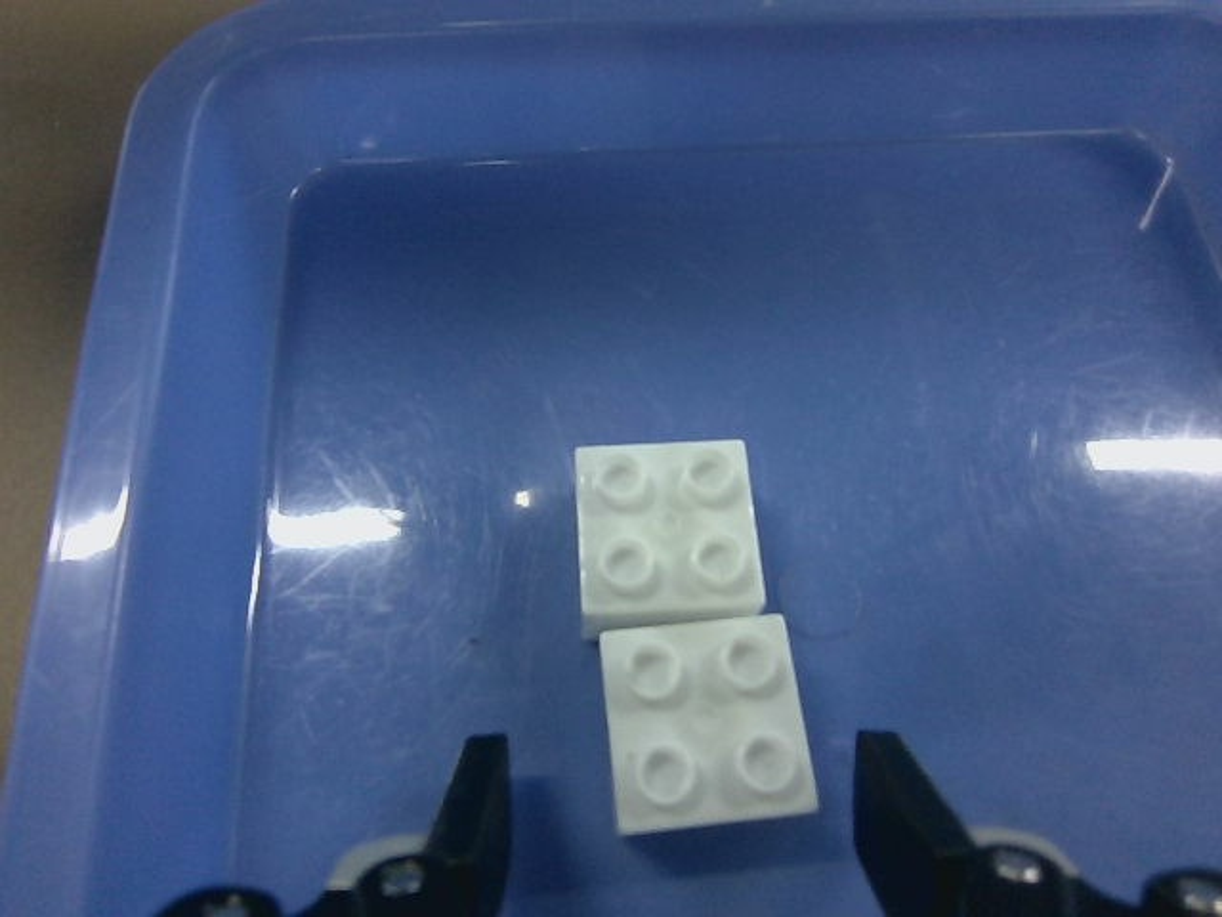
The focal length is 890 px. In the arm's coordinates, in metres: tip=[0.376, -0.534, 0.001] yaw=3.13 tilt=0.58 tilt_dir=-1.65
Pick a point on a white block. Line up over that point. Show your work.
White block: at (707, 730)
Where the gripper would land: (680, 778)
Error right in the picture ≈ 0.003 m
Error up in the picture ≈ 0.005 m
Picture right, in the arm's axes = (cos(yaw), sin(yaw)) = (cos(3.13), sin(3.13)) = (-1.000, 0.012)
Picture up, in the arm's axes = (-sin(yaw), cos(yaw)) = (-0.012, -1.000)
Move = error right × picture right + error up × picture up = 0.003 × (-1.000, 0.012) + 0.005 × (-0.012, -1.000) = (-0.003, -0.005) m
Goal = tip + move = (0.376, -0.534) + (-0.003, -0.005) = (0.373, -0.539) m
Length of the move = √((-0.003)² + (-0.005)²) = 0.006 m
Lined up before moving (within 0.02 m)? 0.006 < 0.02, so yes
